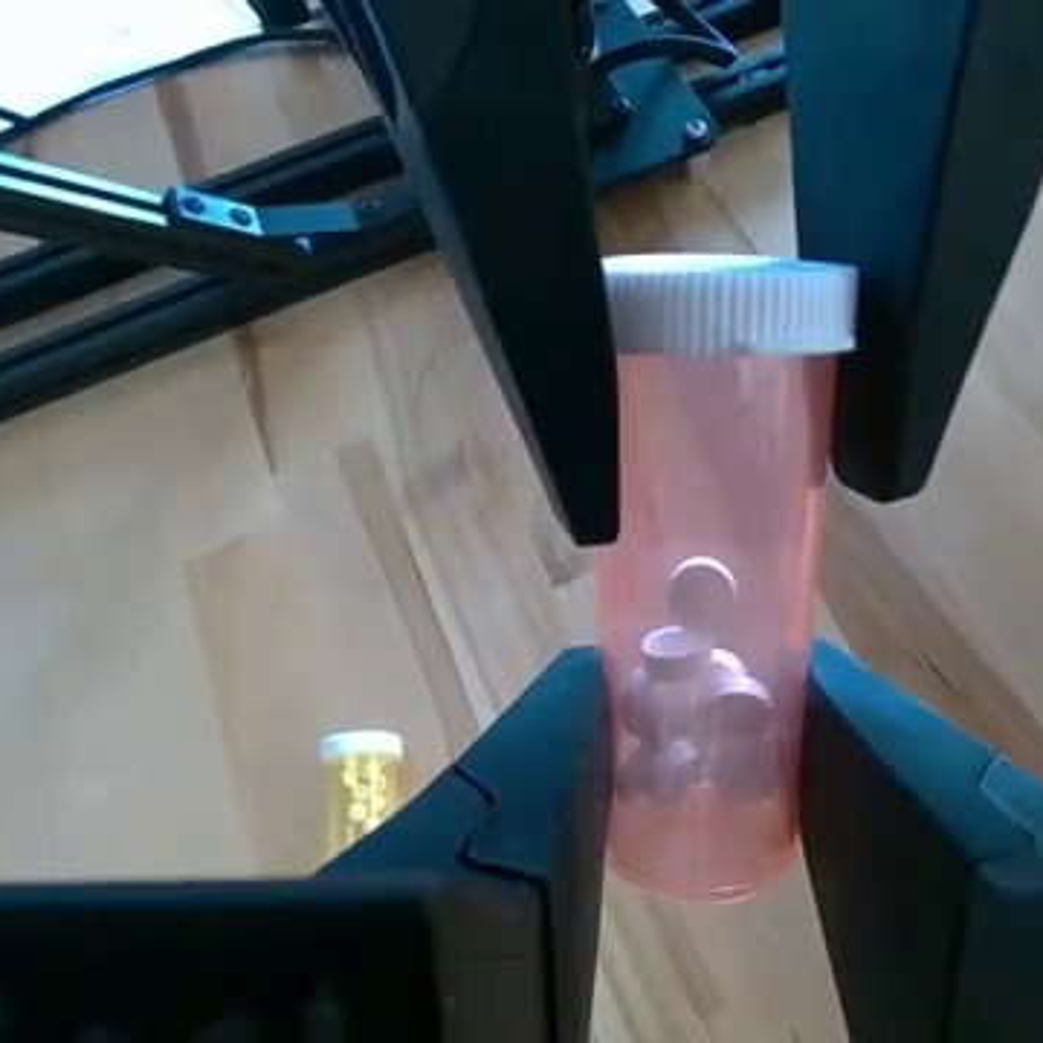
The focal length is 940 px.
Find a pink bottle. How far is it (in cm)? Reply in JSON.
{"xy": [731, 323], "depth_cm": 8.6}
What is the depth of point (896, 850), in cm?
7.1
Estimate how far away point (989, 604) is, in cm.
33.7
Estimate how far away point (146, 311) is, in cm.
41.3
